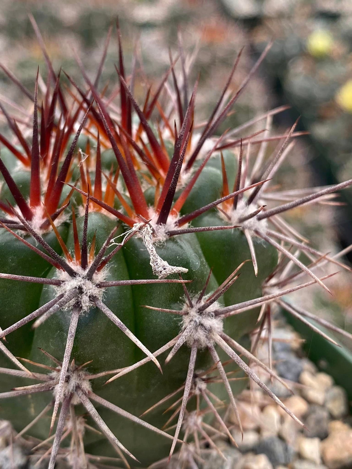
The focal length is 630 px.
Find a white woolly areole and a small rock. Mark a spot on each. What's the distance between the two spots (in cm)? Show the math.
White woolly areole: at (40, 219), depth ≈ 12.0 cm
Small rock: at (246, 415), depth ≈ 16.4 cm
Gap in the image plane ≈ 6.7 cm
Depth gap = 16.4 - 12.0 = 4.4 cm
Distance = √(gap in the image plane² + depth gap²) = √(6.7² + 4.4²) = 8.0 cm
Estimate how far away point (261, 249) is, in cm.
12.9
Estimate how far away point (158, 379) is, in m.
0.122
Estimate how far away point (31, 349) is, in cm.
12.2
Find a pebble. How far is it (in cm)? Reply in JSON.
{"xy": [275, 450], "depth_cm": 15.4}
